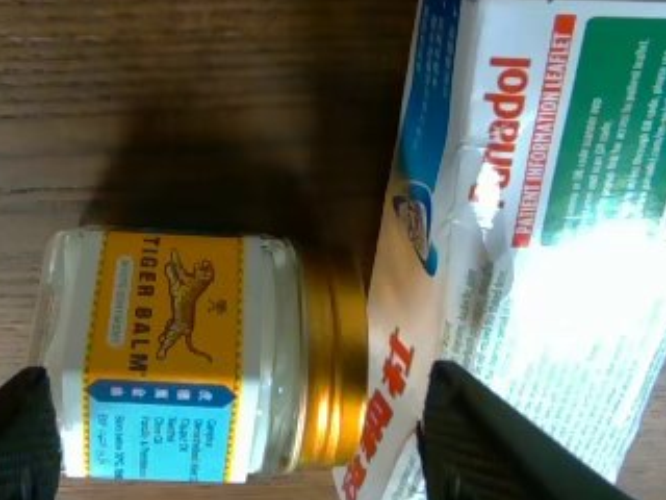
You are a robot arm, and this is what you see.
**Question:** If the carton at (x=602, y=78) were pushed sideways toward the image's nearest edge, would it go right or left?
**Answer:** Right

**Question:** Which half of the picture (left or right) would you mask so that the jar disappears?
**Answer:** Left

